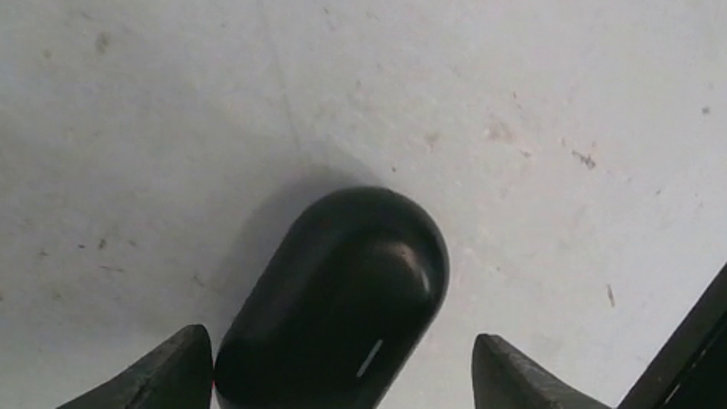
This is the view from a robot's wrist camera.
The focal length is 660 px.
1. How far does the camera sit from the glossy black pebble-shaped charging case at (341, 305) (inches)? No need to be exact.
6
